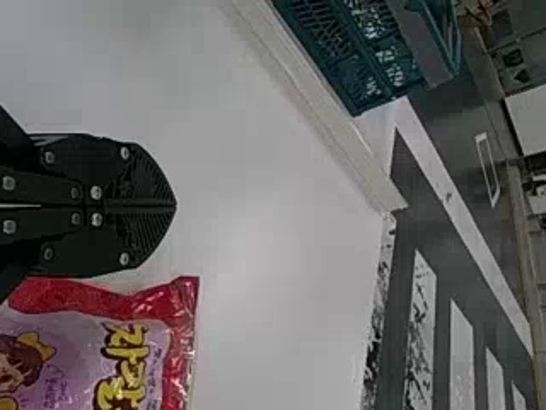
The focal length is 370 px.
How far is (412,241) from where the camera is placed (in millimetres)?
2637

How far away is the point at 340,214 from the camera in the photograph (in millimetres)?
489

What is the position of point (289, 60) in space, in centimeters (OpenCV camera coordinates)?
(1.9, -16.9, 43.2)

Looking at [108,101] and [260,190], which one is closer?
[108,101]

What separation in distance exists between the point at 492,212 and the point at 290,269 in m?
5.645

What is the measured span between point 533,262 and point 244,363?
729.5cm

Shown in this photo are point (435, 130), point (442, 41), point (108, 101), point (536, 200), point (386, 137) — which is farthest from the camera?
point (536, 200)

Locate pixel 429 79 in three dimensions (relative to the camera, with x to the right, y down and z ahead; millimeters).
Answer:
(212, -171, 494)

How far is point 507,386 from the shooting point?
3.778 m

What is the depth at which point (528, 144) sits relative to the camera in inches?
345.86

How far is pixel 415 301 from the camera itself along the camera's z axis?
2.447 metres

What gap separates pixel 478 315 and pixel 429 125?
1920 mm

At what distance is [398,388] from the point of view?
6.662 feet

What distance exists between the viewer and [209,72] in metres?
0.361

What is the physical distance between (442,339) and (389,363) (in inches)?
35.27

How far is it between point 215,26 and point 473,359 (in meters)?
3.588

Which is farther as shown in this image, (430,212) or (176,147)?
(430,212)

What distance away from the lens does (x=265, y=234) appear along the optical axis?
370 mm

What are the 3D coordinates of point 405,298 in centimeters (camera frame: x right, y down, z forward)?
(84.4, 59.4, 233.3)

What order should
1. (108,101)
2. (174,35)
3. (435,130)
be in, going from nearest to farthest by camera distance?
1. (108,101)
2. (174,35)
3. (435,130)

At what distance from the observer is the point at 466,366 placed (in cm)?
294.7

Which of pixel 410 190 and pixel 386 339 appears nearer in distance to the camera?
pixel 386 339

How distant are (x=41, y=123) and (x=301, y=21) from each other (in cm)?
37.0
